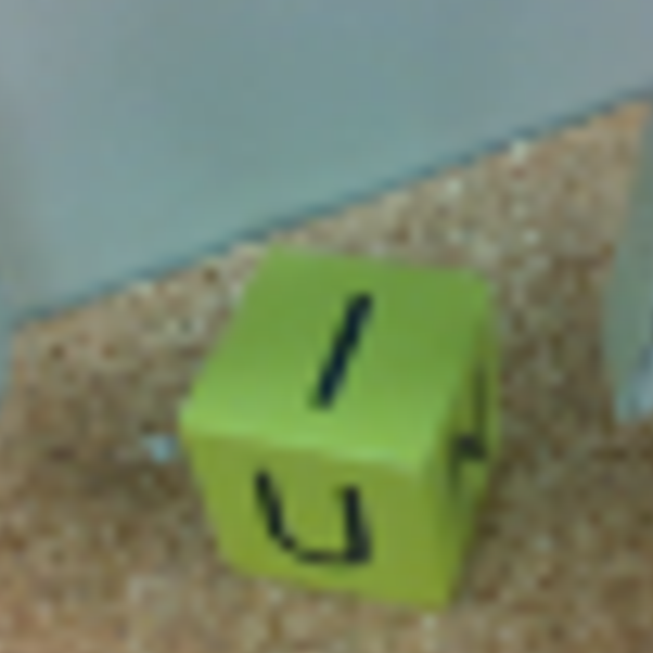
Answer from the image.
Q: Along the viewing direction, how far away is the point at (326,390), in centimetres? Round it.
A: about 16 cm
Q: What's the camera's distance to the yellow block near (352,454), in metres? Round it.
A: about 0.16 m
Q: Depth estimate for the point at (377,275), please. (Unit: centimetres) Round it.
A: about 18 cm
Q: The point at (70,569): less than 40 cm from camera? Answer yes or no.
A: yes
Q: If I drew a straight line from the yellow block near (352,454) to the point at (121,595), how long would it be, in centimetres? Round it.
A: about 5 cm
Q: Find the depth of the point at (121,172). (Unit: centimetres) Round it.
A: about 23 cm
